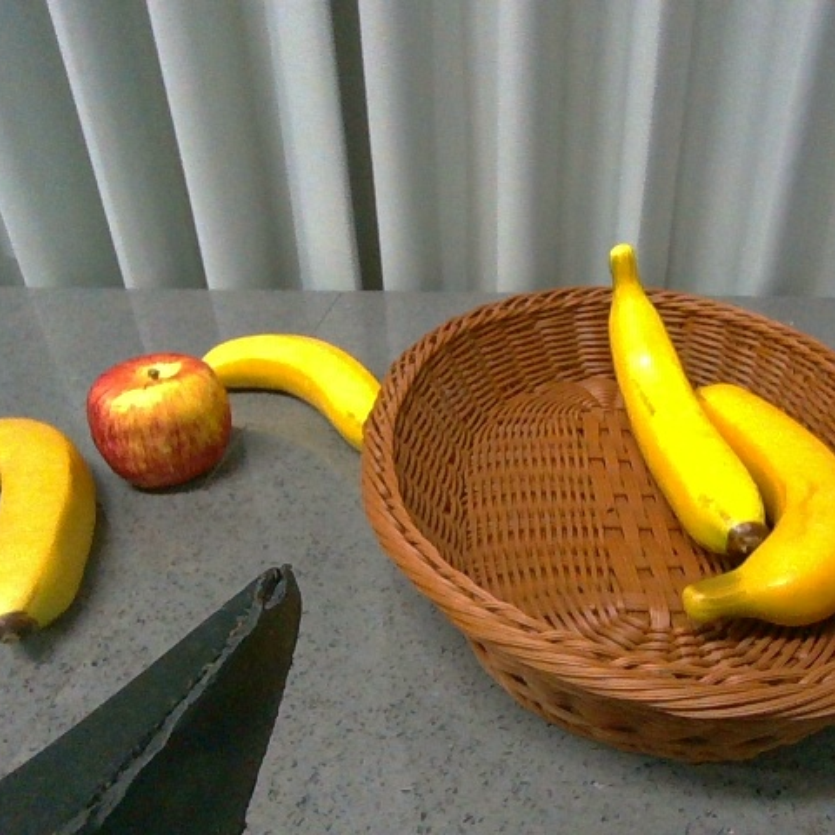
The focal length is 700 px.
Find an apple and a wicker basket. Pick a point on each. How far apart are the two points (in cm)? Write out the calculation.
Apple: pixel (159, 407), depth ≈ 35.6 cm
Wicker basket: pixel (510, 494), depth ≈ 35.5 cm
Difference in the image plane ≈ 18.7 cm
Depth difference = 35.6 − 35.5 = 0.1 cm
Distance = √(difference in the image plane² + depth difference²) = √(18.7² + 0.1²) = 18.7 cm
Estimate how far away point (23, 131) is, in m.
0.619
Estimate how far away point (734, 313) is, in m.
0.430
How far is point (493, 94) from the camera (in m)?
0.598
